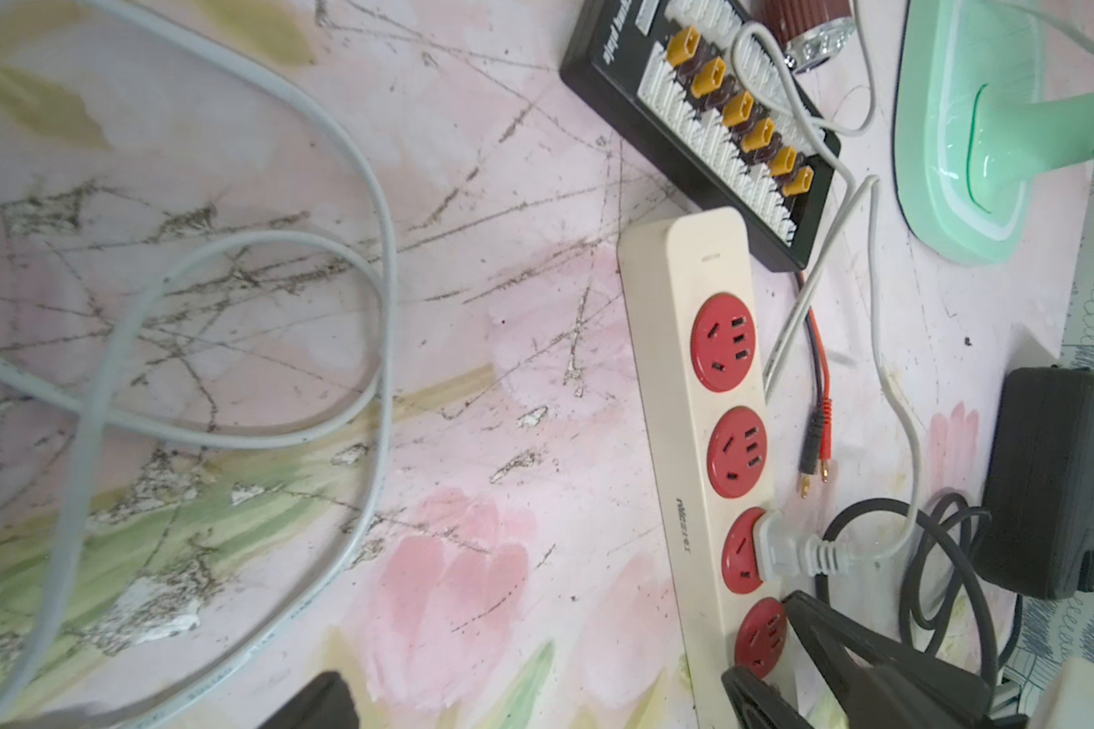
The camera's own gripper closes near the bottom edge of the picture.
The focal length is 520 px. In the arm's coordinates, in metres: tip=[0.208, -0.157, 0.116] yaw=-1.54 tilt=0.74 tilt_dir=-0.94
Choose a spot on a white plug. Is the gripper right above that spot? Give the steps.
White plug: pixel (781, 552)
Going straight down, the gripper lands at: (422, 543)
Error right in the image ≈ 0.152 m
Error up in the image ≈ -0.026 m
Image right, in the arm's axes = (cos(yaw), sin(yaw)) = (cos(-1.54), sin(-1.54)) = (0.031, -1.000)
Image up, in the arm's axes = (-sin(yaw), cos(yaw)) = (1.000, 0.031)
Move = error right × image right + error up × image up = 0.152 × (0.031, -1.000) + (-0.026) × (1.000, 0.031) = (-0.021, -0.153) m
New position = tip + move = (0.208, -0.157) + (-0.021, -0.153) = (0.187, -0.310) m
Distance to move = √((-0.021)² + (-0.153)²) = 0.154 m
Lined up (within 0.02 m)? 0.154 ≥ 0.02, so no
